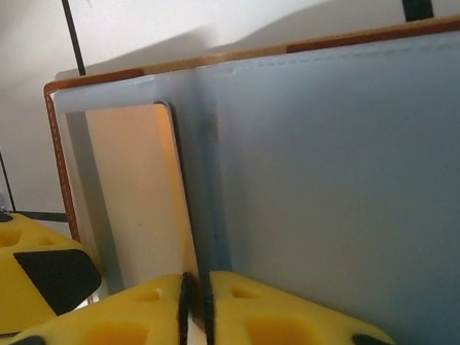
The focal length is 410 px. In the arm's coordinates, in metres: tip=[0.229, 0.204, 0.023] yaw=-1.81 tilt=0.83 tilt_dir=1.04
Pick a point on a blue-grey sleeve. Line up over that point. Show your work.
Blue-grey sleeve: at (343, 192)
Where the gripper would land: (234, 272)
Gap right in the picture ≈ 0.031 m
Gap up in the picture ≈ 0.032 m
Picture right, in the arm's axes = (cos(yaw), sin(yaw)) = (cos(-1.81), sin(-1.81)) = (-0.237, -0.972)
Picture up, in the arm's axes = (-sin(yaw), cos(yaw)) = (0.972, -0.237)
Move = gap right * picture right + gap up * picture up = 0.031 * (-0.237, -0.972) + 0.032 * (0.972, -0.237) = (0.024, -0.038) m
Target = tip + move = (0.229, 0.204) + (0.024, -0.038) = (0.253, 0.166) m
Length of the move = sqrt(0.024^2 + (-0.038)^2) = 0.045 m
Already lined up (within 0.02 m)? 0.045 >= 0.02, so no
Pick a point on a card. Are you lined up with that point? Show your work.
Card: at (132, 192)
Where the gripper would land: (234, 272)
Gap right in the picture ≈ -0.021 m
Gap up in the picture ≈ 0.020 m
Picture right, in the arm's axes = (cos(yaw), sin(yaw)) = (cos(-1.81), sin(-1.81)) = (-0.237, -0.972)
Picture up, in the arm's axes = (-sin(yaw), cos(yaw)) = (0.972, -0.237)
Move = gap right * picture right + gap up * picture up = -0.021 * (-0.237, -0.972) + 0.020 * (0.972, -0.237) = (0.024, 0.016) m
Target = tip + move = (0.229, 0.204) + (0.024, 0.016) = (0.253, 0.220) m
Length of the move = sqrt(0.024^2 + 0.016^2) = 0.029 m
Lined up (within 0.02 m)? 0.029 >= 0.02, so no
